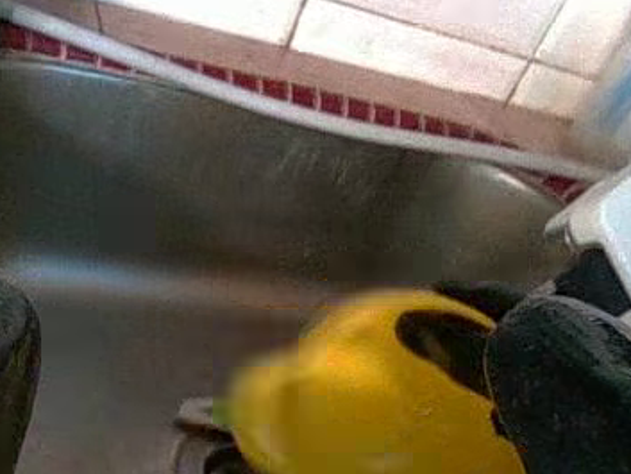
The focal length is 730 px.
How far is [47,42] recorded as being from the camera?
0.36 meters

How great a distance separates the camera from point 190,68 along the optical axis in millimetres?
403

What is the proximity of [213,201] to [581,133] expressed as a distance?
0.873 ft

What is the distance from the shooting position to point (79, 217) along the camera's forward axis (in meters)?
0.41

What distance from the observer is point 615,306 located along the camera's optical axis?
22.1cm

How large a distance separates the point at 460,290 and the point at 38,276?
0.900ft

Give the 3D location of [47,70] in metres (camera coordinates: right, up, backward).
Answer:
(-0.139, 0.086, -0.361)

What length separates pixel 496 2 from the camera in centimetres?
54.0

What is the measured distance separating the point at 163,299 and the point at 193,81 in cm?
14.6

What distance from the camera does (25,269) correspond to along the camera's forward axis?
1.346 feet

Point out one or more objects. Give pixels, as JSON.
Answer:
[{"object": "bowl", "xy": [365, 415]}]

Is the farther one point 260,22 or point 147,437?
point 260,22

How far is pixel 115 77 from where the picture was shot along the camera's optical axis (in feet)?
1.24

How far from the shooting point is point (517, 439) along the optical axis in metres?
0.10

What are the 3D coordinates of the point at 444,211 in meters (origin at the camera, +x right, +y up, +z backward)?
(0.084, 0.016, -0.500)

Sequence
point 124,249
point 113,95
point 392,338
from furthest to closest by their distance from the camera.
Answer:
1. point 124,249
2. point 113,95
3. point 392,338

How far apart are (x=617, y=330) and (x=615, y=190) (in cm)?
14.4

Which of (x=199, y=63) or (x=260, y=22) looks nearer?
(x=199, y=63)
